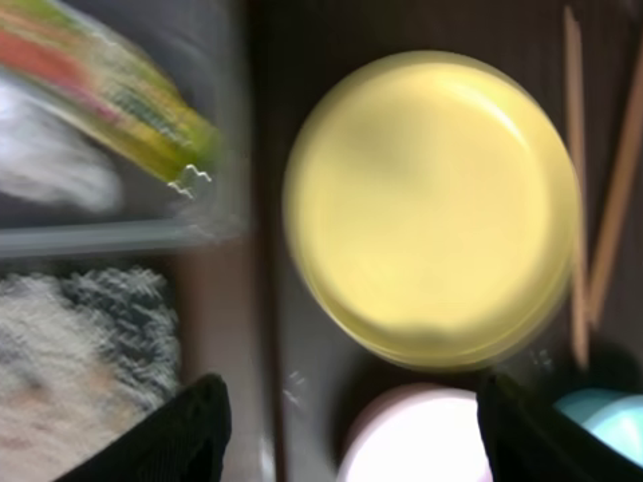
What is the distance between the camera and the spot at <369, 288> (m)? 0.272 m.
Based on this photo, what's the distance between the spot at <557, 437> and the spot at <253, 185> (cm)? 22.5 cm.
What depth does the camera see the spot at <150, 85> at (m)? 0.236 m.
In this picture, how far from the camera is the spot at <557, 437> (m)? 0.060 m.
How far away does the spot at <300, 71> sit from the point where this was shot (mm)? 266 mm.
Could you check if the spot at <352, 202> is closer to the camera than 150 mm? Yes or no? No.
